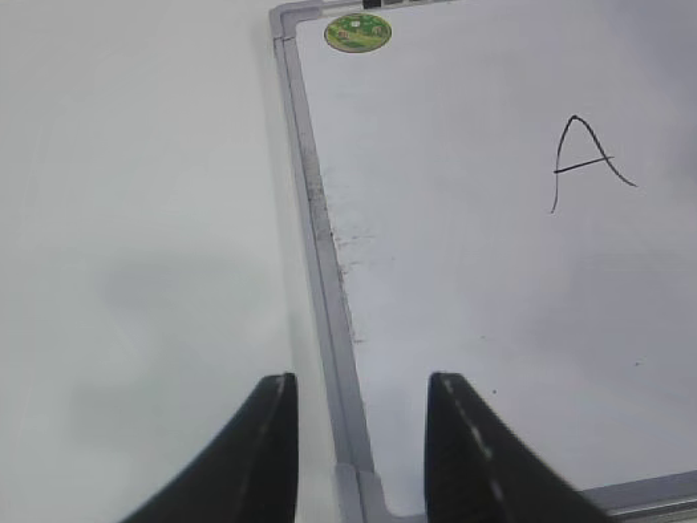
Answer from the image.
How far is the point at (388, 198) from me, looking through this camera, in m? Around 0.415 m
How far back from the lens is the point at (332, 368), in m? Around 0.342 m
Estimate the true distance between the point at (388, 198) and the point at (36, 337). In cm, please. Around 22.1 cm
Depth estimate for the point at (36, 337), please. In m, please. Around 0.370 m
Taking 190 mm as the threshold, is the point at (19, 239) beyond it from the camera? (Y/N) Y
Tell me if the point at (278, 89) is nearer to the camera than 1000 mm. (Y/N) Y
